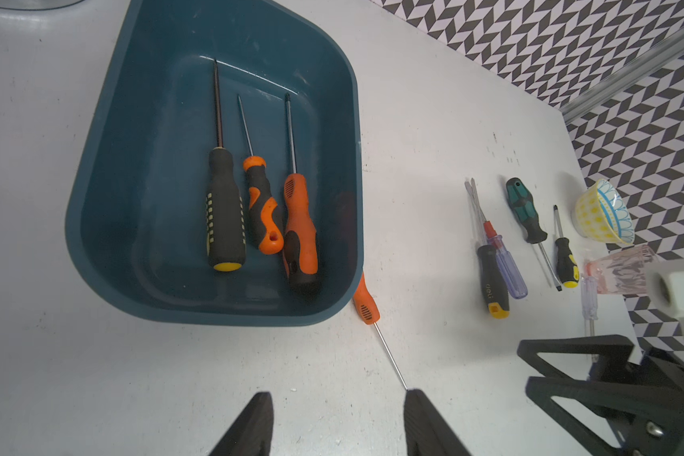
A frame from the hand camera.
For the orange-and-black screwdriver located at x=299, y=253, the stationary target, which direction must the dark teal storage box located at x=136, y=241 be moved horizontally in the image? right
what move in the camera's directions, left/right, up/down and forward/back, gets the handle located at x=224, y=200 to where the dark teal storage box located at x=136, y=241 is? Report lengths in metres. A rough figure will do. Count left and down and forward as positive. (0.06, 0.03, -0.01)
In the robot's view, is the handle located at x=224, y=200 wider than 0.05 m? Yes or no? No
